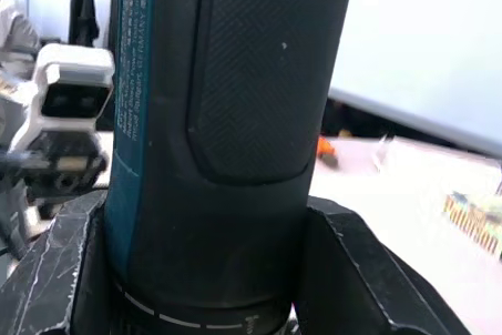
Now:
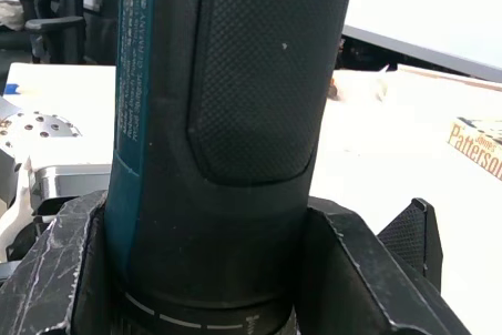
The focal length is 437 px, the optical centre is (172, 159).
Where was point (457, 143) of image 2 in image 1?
[451, 216]
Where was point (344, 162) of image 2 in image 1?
hidden
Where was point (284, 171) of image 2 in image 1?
on the gripper
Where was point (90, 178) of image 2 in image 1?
hidden
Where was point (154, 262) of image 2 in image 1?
on the gripper
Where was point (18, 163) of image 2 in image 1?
hidden
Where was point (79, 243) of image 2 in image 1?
on the gripper
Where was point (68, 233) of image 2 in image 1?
on the gripper
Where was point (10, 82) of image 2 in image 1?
hidden
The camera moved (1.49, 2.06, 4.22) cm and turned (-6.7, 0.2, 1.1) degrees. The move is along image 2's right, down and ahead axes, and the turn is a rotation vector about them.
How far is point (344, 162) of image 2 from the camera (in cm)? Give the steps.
Match in image 1: hidden, so can't triangulate
Depth by eye ≈ 47.4 cm
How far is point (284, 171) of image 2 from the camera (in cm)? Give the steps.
Match in image 1: it moves with the camera, so can't triangulate
Depth by eye ≈ 6.8 cm
